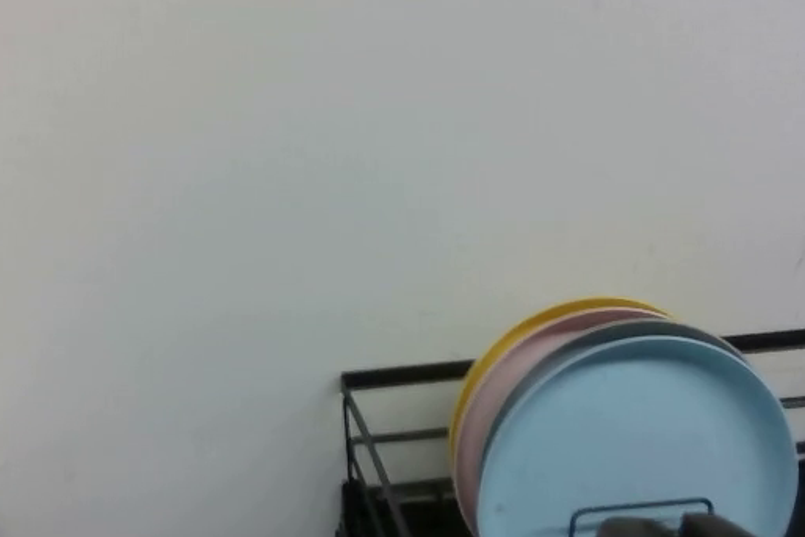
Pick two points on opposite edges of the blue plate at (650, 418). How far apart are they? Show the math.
Actual size ≈ 18.8 cm
Opposite edges: (480, 493), (785, 422)
Size in the image = √((785 - 480)² + (493 - 422)²) = 313 px
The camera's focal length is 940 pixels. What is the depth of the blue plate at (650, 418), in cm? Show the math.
Distance = focal length × actual size / size in the image = 940 × 18.8 / 313 = 56.5 cm
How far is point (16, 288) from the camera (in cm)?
66.5
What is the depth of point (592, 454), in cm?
58.6
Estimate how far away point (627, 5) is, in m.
0.646
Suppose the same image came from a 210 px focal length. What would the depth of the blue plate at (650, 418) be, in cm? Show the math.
Distance = focal length × actual size / size in the image = 210 × 18.8 / 313 = 12.6 cm
